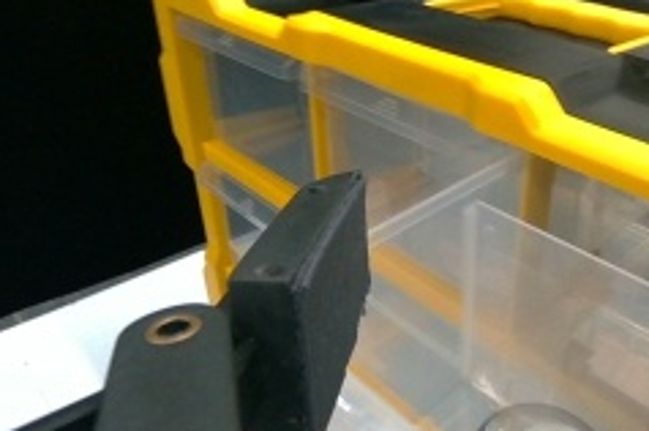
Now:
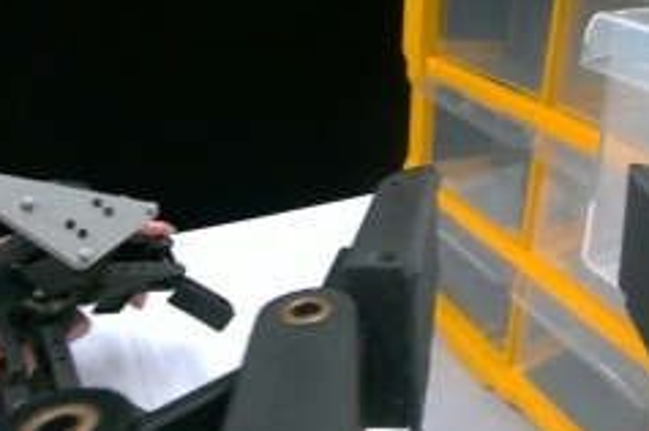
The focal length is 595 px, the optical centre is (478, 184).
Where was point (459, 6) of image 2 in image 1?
[225, 88]
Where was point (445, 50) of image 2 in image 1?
[225, 129]
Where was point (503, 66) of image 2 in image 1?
[279, 161]
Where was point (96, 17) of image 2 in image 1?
out of view
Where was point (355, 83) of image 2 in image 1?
hidden
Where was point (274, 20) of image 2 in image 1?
[74, 39]
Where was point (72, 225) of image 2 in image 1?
out of view
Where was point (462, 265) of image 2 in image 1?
hidden
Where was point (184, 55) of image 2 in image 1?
out of view
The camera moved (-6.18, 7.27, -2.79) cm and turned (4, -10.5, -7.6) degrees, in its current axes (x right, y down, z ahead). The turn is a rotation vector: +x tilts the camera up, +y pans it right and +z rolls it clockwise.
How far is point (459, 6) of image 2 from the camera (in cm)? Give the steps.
Match in image 1: (225, 88)
Lens distortion: small
With the camera's turn undone = (225, 88) rotated by (-4, 10.5, 7.6) degrees = (358, 111)
Parallax in y = 111 - 6 = 105 px
Pixels from centre = 111 - 184 = -73 px
Depth = (focal length * move down - pixels from centre * move ahead) / parallax = (595 * 7.27 - (-73) * (-2.79)) / 105 = (4325.65 - 203.67) / 105 = 4121.98 / 105 = 39.3 cm
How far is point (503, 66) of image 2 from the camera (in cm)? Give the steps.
Match in image 1: (279, 161)
Lens distortion: small
With the camera's turn undone = (279, 161) rotated by (-4, 10.5, 7.6) degrees = (396, 185)
Parallax in y = 185 - 66 = 119 px
Pixels from centre = 185 - 184 = 1 px
Depth = (focal length * move down - pixels from centre * move ahead) / parallax = (595 * 7.27 - 1 * (-2.79)) / 119 = (4325.65 - (-2.79)) / 119 = 4328.44 / 119 = 36.4 cm
